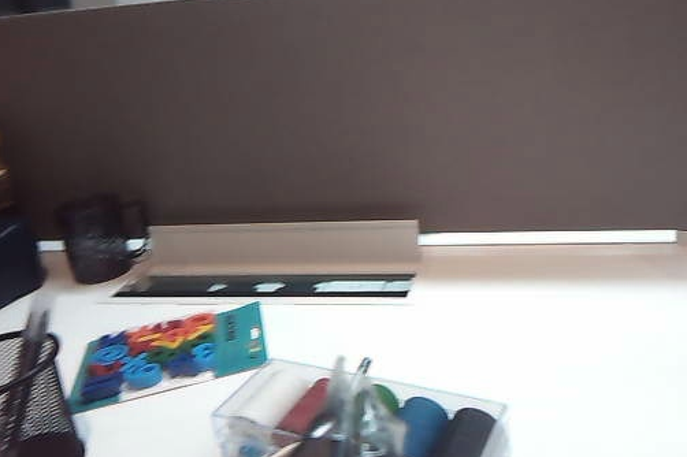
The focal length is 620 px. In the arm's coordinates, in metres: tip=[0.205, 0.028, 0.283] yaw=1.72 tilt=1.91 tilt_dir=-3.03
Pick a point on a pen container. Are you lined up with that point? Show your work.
Pen container: pixel (14, 411)
Where the gripper would land, going straight down: below the picture
Error right in the picture ≈ -0.288 m
Error up in the picture ≈ 0.294 m
Picture right, in the arm's axes = (cos(yaw), sin(yaw)) = (cos(1.72), sin(1.72)) = (-0.149, 0.989)
Picture up, in the arm's axes = (-sin(yaw), cos(yaw)) = (-0.989, -0.149)
Move = error right × picture right + error up × picture up = -0.288 × (-0.149, 0.989) + 0.294 × (-0.989, -0.149) = (-0.248, -0.329) m
New position = tip + move = (0.205, 0.028) + (-0.248, -0.329) = (-0.043, -0.301) m
Length of the move = √((-0.248)² + (-0.329)²) = 0.412 m
Lined up (within 0.02 m)? 0.412 ≥ 0.02, so no
